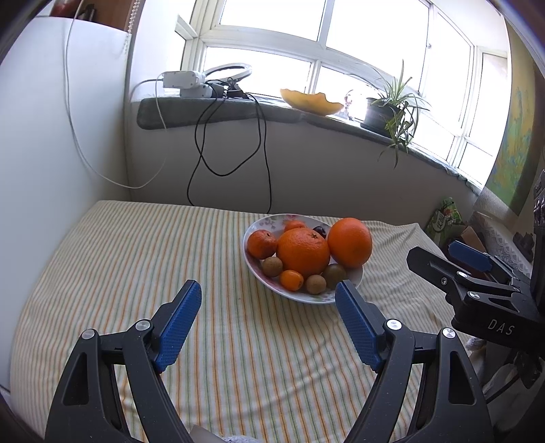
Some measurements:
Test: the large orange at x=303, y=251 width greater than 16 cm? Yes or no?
No
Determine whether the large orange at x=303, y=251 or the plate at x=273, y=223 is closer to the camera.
The large orange
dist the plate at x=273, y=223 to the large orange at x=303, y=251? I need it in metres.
0.100 m
